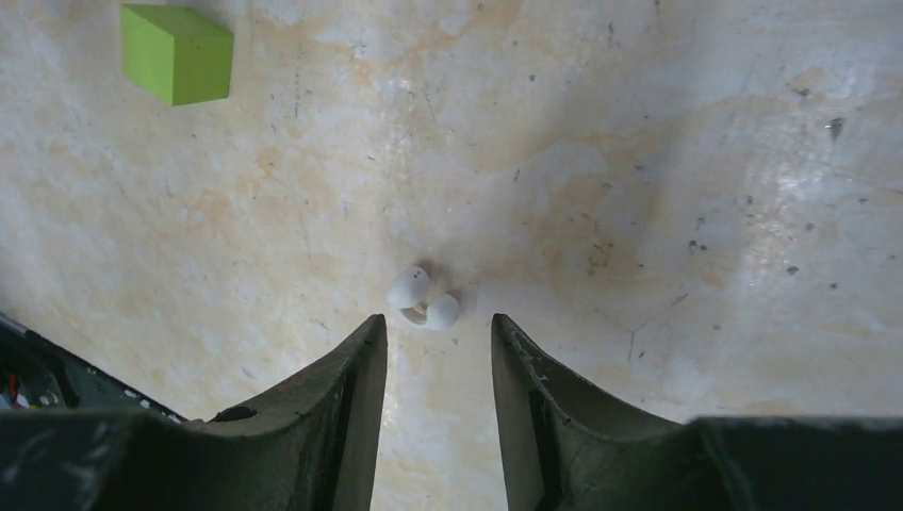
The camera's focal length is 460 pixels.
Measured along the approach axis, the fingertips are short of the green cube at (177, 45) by 7.1cm.
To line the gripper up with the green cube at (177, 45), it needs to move 8.7cm to the left.
